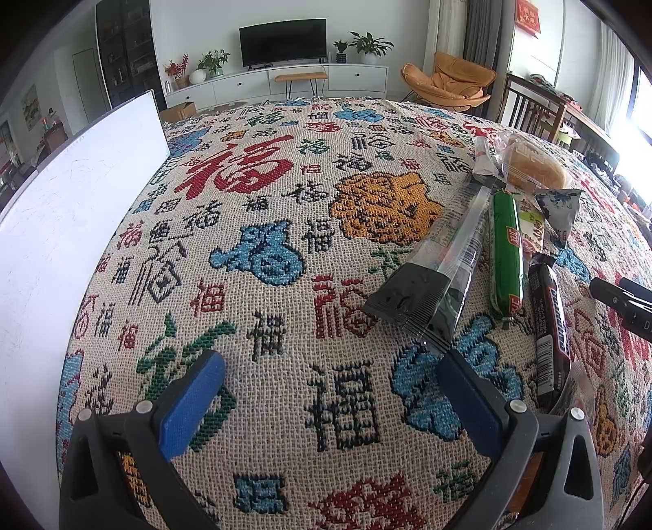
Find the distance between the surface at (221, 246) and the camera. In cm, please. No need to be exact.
15
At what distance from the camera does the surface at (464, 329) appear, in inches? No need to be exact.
5
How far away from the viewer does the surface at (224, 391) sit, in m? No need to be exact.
0.10
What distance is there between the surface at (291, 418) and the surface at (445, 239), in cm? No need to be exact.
13
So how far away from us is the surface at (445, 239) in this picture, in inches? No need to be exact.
5
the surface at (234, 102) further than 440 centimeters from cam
nope
